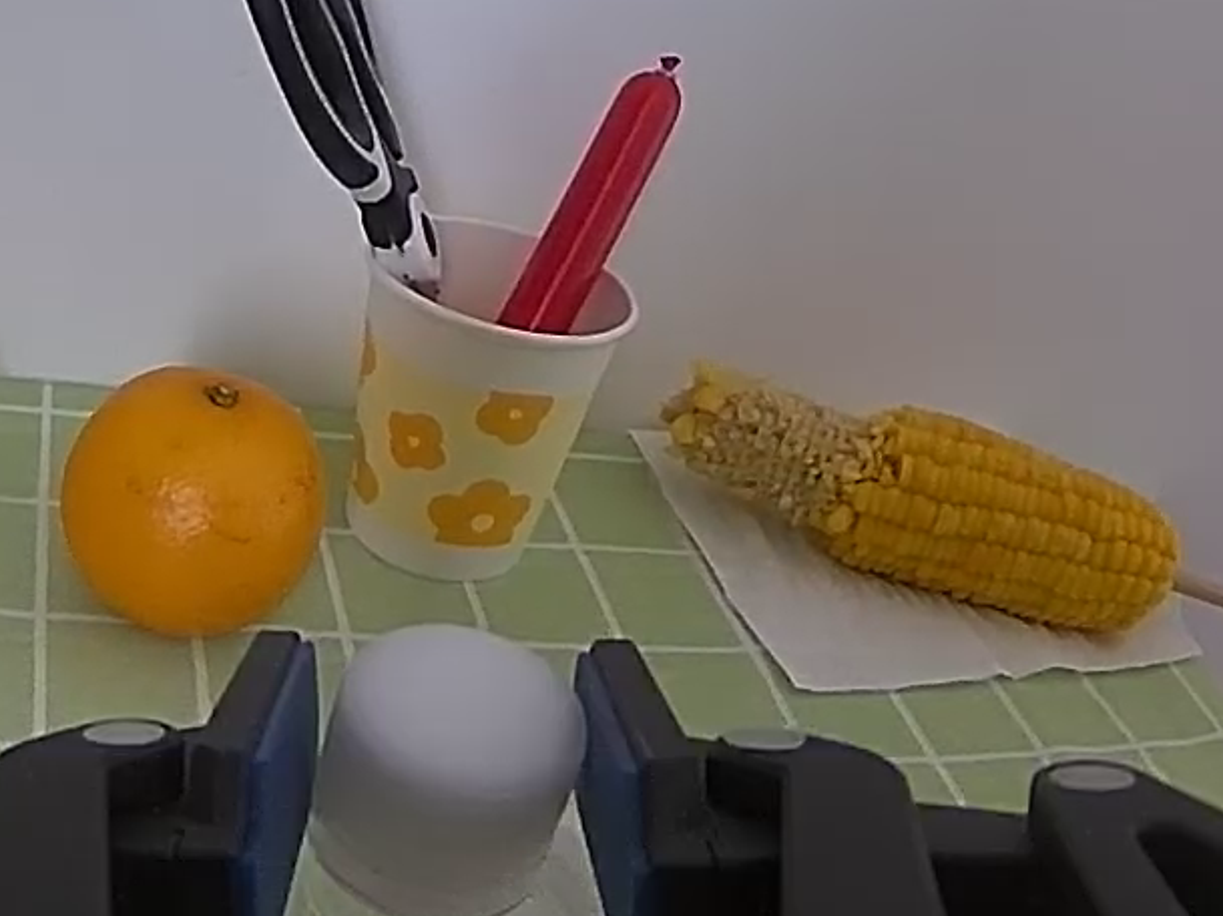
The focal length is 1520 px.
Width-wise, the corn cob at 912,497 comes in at 5 cm.
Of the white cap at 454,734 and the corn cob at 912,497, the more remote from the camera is the corn cob.
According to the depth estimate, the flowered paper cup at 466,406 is 37 cm from the camera.
